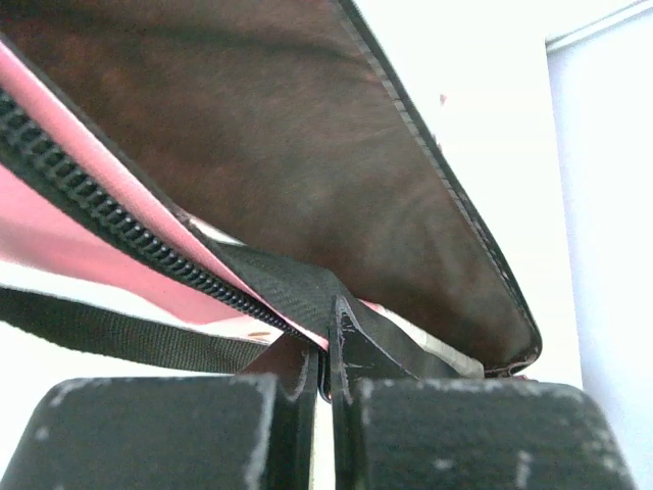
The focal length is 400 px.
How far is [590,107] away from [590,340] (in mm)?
441

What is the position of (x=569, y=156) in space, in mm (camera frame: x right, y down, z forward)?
(475, -182, 774)

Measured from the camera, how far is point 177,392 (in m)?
0.035

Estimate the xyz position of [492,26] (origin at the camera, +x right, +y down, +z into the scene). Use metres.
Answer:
(0.249, -0.337, 0.595)

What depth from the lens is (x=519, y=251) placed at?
590 millimetres

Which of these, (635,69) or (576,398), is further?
(635,69)

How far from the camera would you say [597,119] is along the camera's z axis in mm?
738

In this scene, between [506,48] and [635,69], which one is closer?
[506,48]

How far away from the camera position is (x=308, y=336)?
102mm

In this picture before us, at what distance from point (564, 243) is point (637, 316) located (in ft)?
0.587

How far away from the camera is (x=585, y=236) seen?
2.478 feet

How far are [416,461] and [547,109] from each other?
824mm

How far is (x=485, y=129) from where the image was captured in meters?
0.553

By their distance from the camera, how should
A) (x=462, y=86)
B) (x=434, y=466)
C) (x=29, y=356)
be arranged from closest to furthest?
1. (x=434, y=466)
2. (x=29, y=356)
3. (x=462, y=86)

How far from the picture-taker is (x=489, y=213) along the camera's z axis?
0.540m

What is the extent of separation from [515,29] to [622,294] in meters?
0.501

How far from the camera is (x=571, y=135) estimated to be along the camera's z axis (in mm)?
771

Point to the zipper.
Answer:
[102,194]
